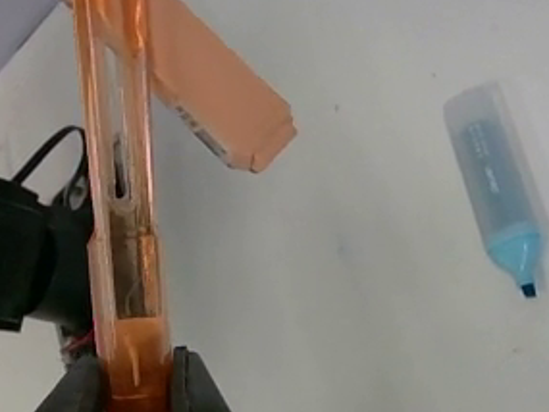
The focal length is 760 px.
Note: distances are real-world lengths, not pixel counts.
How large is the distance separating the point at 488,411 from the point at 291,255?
0.450 feet

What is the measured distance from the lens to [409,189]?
390 millimetres

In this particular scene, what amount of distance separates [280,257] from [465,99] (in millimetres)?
127

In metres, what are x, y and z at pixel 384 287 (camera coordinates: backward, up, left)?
(-0.384, -0.041, -0.053)

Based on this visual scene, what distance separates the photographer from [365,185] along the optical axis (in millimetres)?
408

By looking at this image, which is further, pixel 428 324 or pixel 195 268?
pixel 195 268

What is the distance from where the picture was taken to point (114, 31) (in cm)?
11.6

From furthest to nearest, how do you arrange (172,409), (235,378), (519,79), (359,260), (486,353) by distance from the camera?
(235,378) > (359,260) > (519,79) > (486,353) > (172,409)

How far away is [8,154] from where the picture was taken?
2.151 ft

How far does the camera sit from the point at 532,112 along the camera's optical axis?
361 millimetres

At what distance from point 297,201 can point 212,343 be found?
9.7 cm

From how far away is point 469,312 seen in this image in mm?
353

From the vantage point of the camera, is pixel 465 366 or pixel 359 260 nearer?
pixel 465 366

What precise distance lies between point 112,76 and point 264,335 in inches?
12.61

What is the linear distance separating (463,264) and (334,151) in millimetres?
102

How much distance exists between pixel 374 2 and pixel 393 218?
125 millimetres

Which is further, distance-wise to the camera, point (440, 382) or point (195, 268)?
point (195, 268)

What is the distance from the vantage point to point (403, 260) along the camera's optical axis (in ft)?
1.252

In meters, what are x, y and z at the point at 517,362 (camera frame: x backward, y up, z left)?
(-0.334, -0.067, -0.102)

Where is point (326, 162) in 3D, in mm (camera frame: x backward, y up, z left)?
(-428, 23, -27)

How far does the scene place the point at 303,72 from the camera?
1.501 ft

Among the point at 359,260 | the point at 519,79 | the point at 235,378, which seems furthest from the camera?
the point at 235,378

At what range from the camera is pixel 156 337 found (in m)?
0.127
